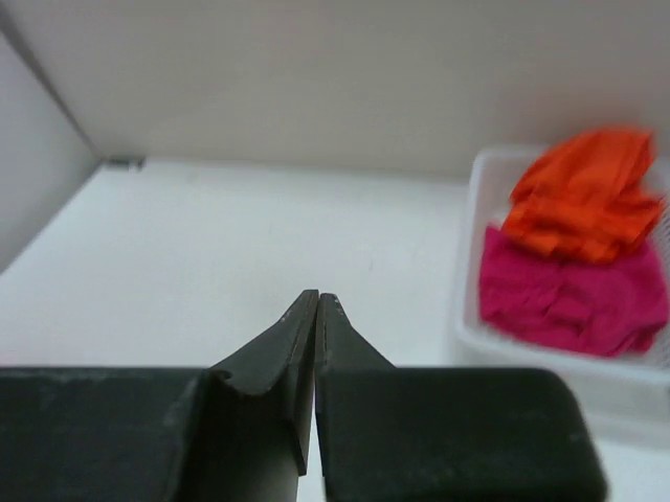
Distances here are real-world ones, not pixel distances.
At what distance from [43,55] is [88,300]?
0.485 meters

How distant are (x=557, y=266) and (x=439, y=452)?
615 millimetres

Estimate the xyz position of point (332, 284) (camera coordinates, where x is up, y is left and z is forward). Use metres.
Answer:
(-0.043, 0.005, 0.644)

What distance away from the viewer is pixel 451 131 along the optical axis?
698 mm

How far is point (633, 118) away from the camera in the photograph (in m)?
0.609

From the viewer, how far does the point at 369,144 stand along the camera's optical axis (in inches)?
29.88

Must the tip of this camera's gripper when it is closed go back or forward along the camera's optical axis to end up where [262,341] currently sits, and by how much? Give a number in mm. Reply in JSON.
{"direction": "back", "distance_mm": 51}

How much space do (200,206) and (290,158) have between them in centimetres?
20.4

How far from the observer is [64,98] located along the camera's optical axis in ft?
2.794

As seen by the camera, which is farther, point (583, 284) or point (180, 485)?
point (583, 284)

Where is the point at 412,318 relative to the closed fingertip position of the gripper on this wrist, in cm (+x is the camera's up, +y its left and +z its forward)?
(-7.1, -11.7, 43.6)

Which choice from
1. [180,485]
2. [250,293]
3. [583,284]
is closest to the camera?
[180,485]

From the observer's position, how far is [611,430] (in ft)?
1.509

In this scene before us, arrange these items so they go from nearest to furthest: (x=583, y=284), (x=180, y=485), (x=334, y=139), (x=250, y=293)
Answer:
(x=180, y=485) → (x=583, y=284) → (x=250, y=293) → (x=334, y=139)

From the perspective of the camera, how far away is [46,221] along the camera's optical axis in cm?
87.6

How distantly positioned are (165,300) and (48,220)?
0.424 meters

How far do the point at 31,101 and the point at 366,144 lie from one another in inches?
26.60

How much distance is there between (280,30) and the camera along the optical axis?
0.632m

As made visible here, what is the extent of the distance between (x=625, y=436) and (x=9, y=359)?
87.5 cm

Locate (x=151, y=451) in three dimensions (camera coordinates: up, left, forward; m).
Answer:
(-0.015, 0.014, 0.031)

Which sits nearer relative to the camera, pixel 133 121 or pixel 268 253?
pixel 268 253

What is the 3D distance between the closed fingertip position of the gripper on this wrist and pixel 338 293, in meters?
0.485

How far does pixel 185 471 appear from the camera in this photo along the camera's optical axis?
0.114ft

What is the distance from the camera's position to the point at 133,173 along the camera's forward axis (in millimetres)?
920

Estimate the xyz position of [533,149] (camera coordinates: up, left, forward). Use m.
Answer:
(0.178, -0.326, 0.669)

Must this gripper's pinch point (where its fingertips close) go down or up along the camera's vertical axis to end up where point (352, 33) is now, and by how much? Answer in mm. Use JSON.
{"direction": "up", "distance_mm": 351}

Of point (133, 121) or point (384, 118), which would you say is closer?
point (384, 118)
